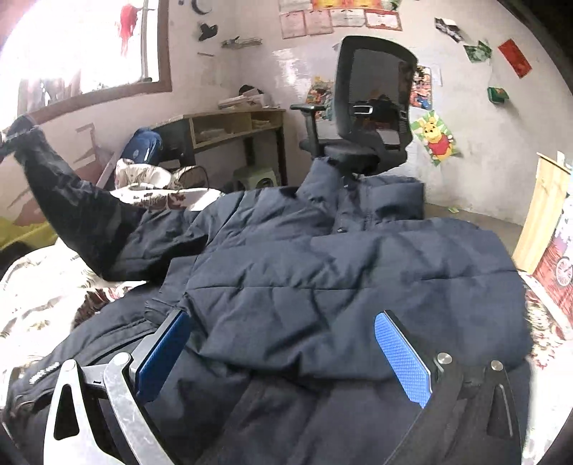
**Question:** How far is point (286, 59) from me, looking through this camera?
**Answer:** Depth: 122.4 centimetres.

**Question:** Going by depth from the camera, is point (375, 263) the nearer one relative to point (355, 156)? Write 1 for yes and 0 for no.
**Answer:** 1

**Question:** the depth at point (414, 128)?
**Answer:** The camera is 122.5 centimetres from point (414, 128).

**Question:** Roughly how far is point (103, 270) from point (406, 245) in the actual scene?
**Answer:** Just about 43.3 centimetres.

**Question:** How much more distant from the viewpoint is point (189, 136) than point (103, 270)?
**Answer:** Close to 44.4 centimetres.

